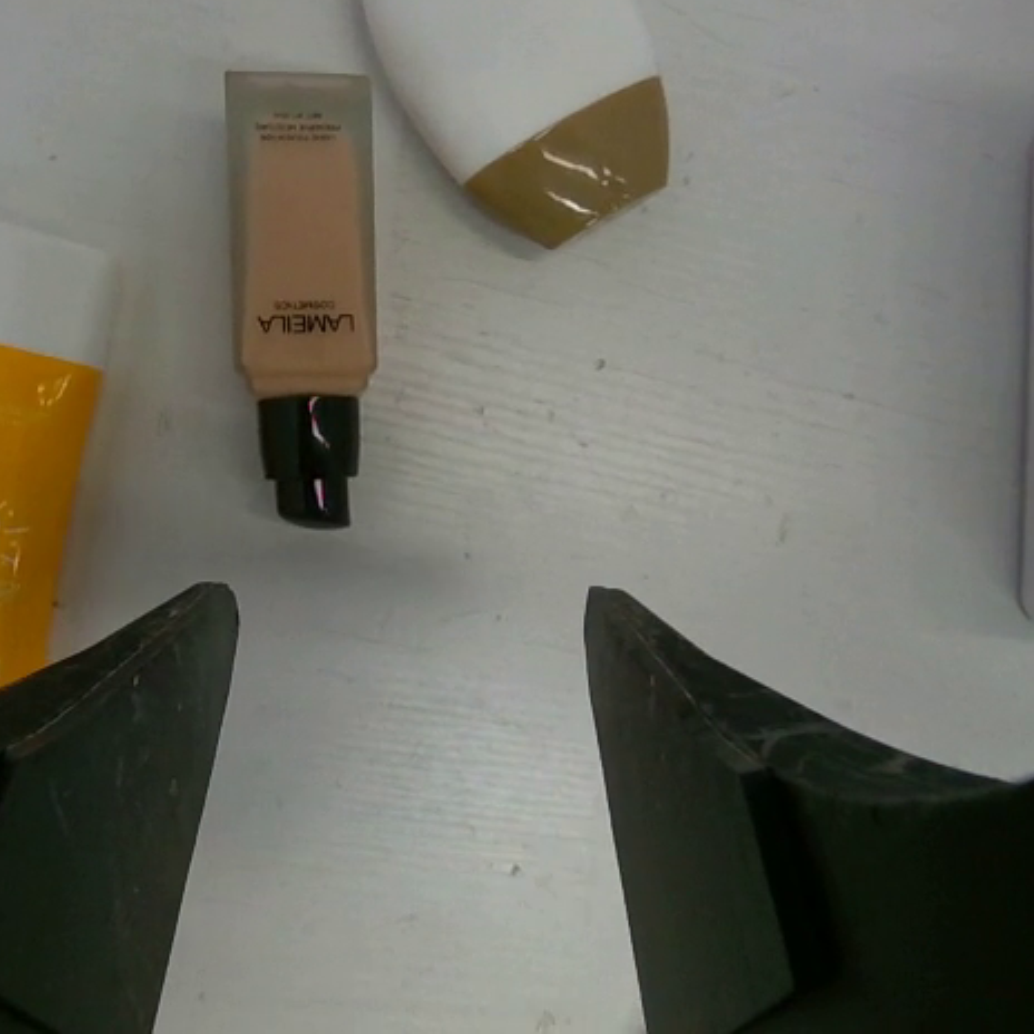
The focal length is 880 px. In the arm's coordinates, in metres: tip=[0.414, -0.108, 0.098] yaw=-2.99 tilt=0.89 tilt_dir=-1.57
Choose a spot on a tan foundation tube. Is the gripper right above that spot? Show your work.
Tan foundation tube: pixel (299, 130)
Where the gripper would land: (367, 571)
Gap right in the image ≈ -0.017 m
Gap up in the image ≈ 0.099 m
Image right, in the arm's axes = (cos(yaw), sin(yaw)) = (cos(-2.99), sin(-2.99)) = (-0.989, -0.151)
Image up, in the arm's axes = (-sin(yaw), cos(yaw)) = (0.151, -0.989)
Move = gap right × image right + gap up × image up = -0.017 × (-0.989, -0.151) + 0.099 × (0.151, -0.989) = (0.032, -0.095) m
Goal = tip + move = (0.414, -0.108) + (0.032, -0.095) = (0.446, -0.203) m
Distance to move = √(0.032² + (-0.095)²) = 0.100 m
Lined up (within 0.02 m)? 0.100 ≥ 0.02, so no
